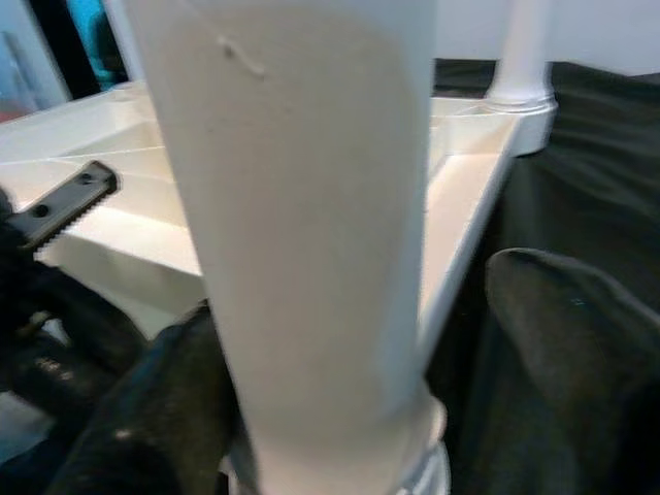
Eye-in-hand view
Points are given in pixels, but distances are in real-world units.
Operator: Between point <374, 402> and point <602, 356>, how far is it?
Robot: Roughly 0.036 meters.
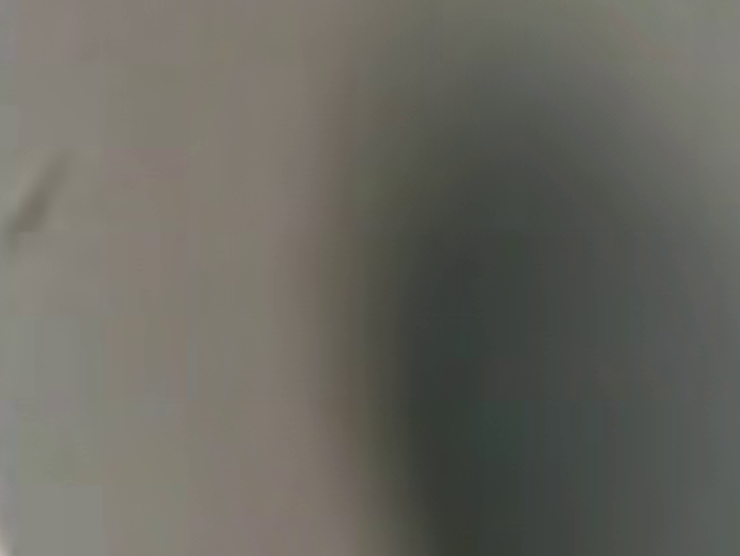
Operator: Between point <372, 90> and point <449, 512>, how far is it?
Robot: Roughly 0.035 meters.
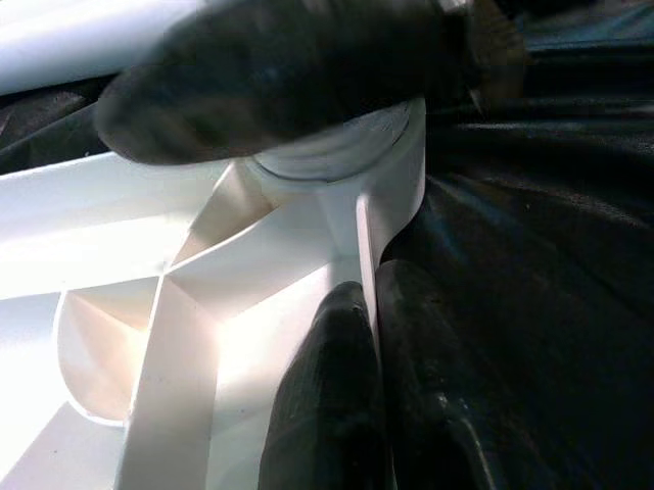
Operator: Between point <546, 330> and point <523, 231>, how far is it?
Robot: Roughly 0.029 meters.
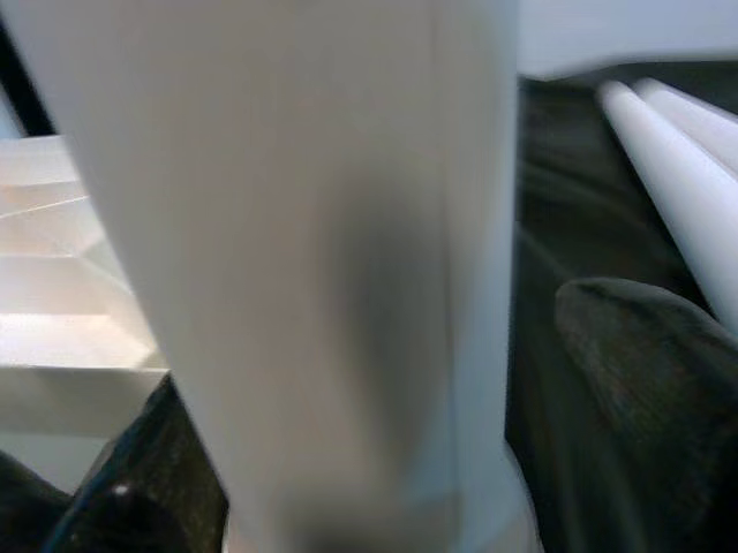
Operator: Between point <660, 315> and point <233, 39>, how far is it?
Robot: Roughly 0.079 meters.
